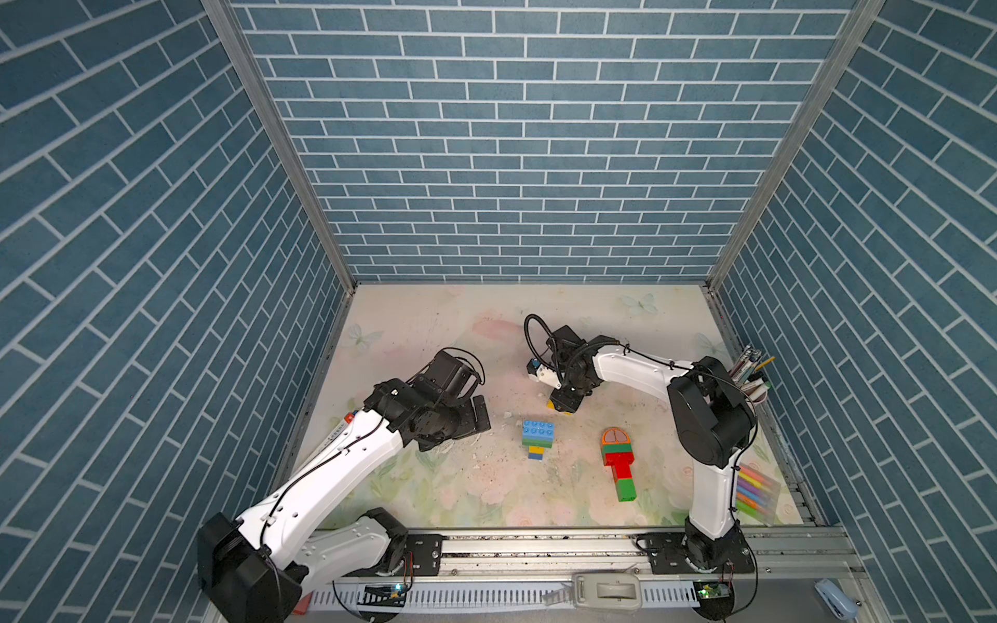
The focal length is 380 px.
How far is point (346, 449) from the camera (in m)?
0.465
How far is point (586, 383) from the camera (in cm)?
78.9
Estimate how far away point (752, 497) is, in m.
0.817
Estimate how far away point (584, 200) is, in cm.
104.1
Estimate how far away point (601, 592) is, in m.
0.692
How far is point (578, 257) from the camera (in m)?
1.197
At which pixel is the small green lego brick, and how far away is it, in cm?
(626, 488), 82.1 cm
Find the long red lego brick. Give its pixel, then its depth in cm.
(612, 458), 86.0 cm
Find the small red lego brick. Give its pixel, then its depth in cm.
(624, 469), 84.5 cm
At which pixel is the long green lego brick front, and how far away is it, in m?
(607, 449), 0.894 m
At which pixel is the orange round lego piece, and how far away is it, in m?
(611, 435), 0.886 m
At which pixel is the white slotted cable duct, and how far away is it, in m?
(531, 594), 0.717 m
